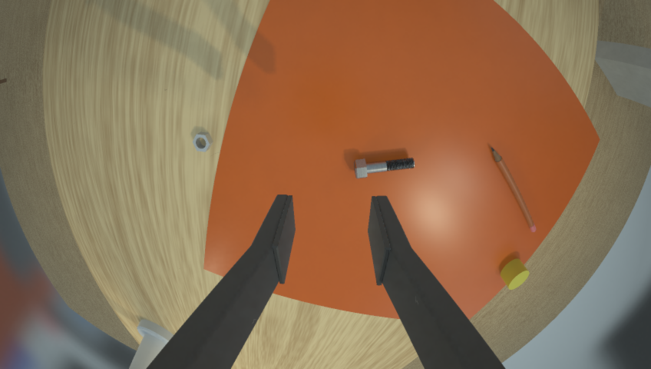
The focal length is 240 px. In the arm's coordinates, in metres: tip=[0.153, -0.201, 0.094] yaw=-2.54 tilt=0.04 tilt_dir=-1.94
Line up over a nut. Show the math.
Nut: pixel (198, 141)
Spot straight below the gripper: (328, 148)
Error right in the image ~ -0.096 m
Error up in the image ~ 0.009 m
Image right, in the arm's axes = (cos(yaw), sin(yaw)) = (cos(-2.54), sin(-2.54)) = (-0.824, -0.566)
Image up, in the arm's axes = (-sin(yaw), cos(yaw)) = (0.566, -0.824)
Move = error right * image right + error up * image up = -0.096 * (-0.824, -0.566) + 0.009 * (0.566, -0.824) = (0.084, 0.047) m
Target = tip + move = (0.153, -0.201) + (0.084, 0.047) = (0.237, -0.154) m
Length of the move = sqrt(0.084**2 + 0.047**2) = 0.096 m
Lined up before the move (within 0.02 m)? 0.096 >= 0.02, so no
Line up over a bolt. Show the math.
Bolt: pixel (381, 166)
Spot straight below the gripper: (328, 148)
Error right in the image ~ 0.036 m
Error up in the image ~ -0.009 m
Image right, in the arm's axes = (cos(yaw), sin(yaw)) = (cos(-2.54), sin(-2.54)) = (-0.824, -0.566)
Image up, in the arm's axes = (-sin(yaw), cos(yaw)) = (0.566, -0.824)
Move = error right * image right + error up * image up = 0.036 * (-0.824, -0.566) + (-0.009) * (0.566, -0.824) = (-0.035, -0.013) m
Target = tip + move = (0.153, -0.201) + (-0.035, -0.013) = (0.118, -0.214) m
Length of the move = sqrt((-0.035)**2 + (-0.013)**2) = 0.037 m
Lined up before the move (within 0.02 m)? 0.037 >= 0.02, so no
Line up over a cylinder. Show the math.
Cylinder: pixel (514, 274)
Spot straight below the gripper: (328, 148)
Error right in the image ~ 0.227 m
Error up in the image ~ -0.139 m
Image right, in the arm's axes = (cos(yaw), sin(yaw)) = (cos(-2.54), sin(-2.54)) = (-0.824, -0.566)
Image up, in the arm's axes = (-sin(yaw), cos(yaw)) = (0.566, -0.824)
Move = error right * image right + error up * image up = 0.227 * (-0.824, -0.566) + (-0.139) * (0.566, -0.824) = (-0.266, -0.014) m
Target = tip + move = (0.153, -0.201) + (-0.266, -0.014) = (-0.113, -0.215) m
Length of the move = sqrt((-0.266)**2 + (-0.014)**2) = 0.266 m
Lined up before the move (within 0.02 m)? 0.266 >= 0.02, so no
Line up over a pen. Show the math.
Pen: pixel (513, 189)
Spot straight below the gripper: (328, 148)
Error right in the image ~ 0.172 m
Error up in the image ~ -0.030 m
Image right, in the arm's axes = (cos(yaw), sin(yaw)) = (cos(-2.54), sin(-2.54)) = (-0.824, -0.566)
Image up, in the arm's axes = (-sin(yaw), cos(yaw)) = (0.566, -0.824)
Move = error right * image right + error up * image up = 0.172 * (-0.824, -0.566) + (-0.030) * (0.566, -0.824) = (-0.159, -0.073) m
Target = tip + move = (0.153, -0.201) + (-0.159, -0.073) = (-0.006, -0.274) m
Length of the move = sqrt((-0.159)**2 + (-0.073)**2) = 0.175 m
Lined up before the move (within 0.02 m)? 0.175 >= 0.02, so no
